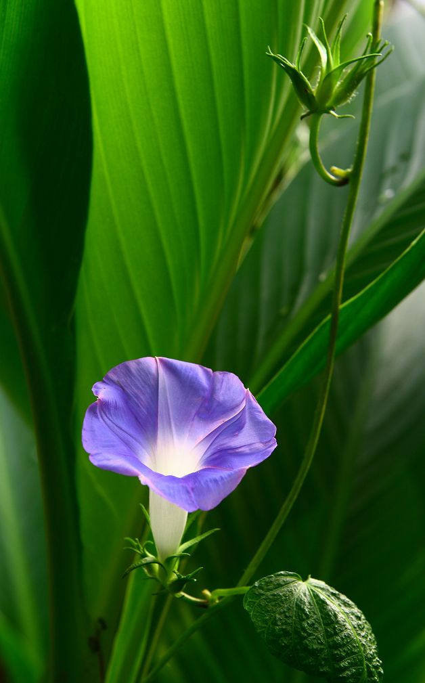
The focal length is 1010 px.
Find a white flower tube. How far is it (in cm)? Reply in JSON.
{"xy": [166, 524], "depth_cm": 25.7}
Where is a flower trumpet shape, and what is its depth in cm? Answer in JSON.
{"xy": [175, 436], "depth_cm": 26.4}
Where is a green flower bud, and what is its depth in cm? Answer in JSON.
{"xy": [331, 72], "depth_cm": 24.5}
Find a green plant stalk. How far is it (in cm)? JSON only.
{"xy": [318, 158], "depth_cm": 26.1}
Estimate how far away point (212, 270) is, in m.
0.367
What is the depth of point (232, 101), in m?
0.336
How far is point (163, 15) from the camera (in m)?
0.317
